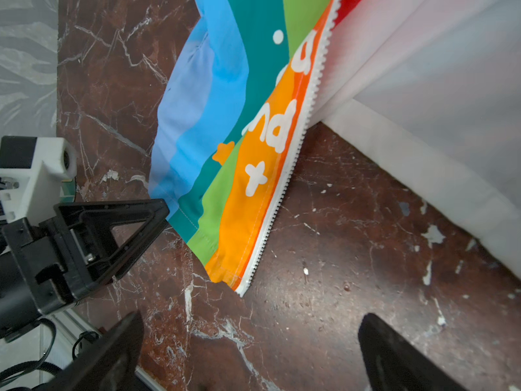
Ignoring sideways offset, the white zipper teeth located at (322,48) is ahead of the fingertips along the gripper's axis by 9.2 centimeters.
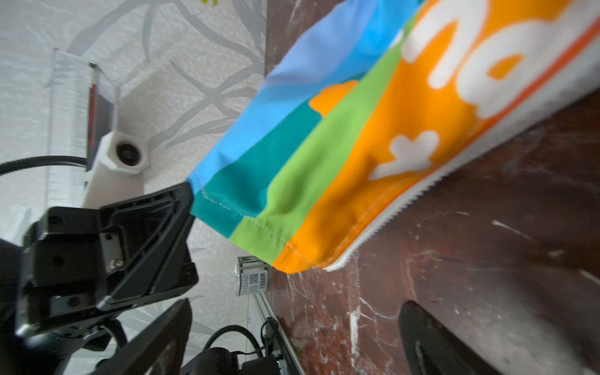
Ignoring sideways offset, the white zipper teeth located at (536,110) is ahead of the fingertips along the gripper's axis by 2.6 centimeters.
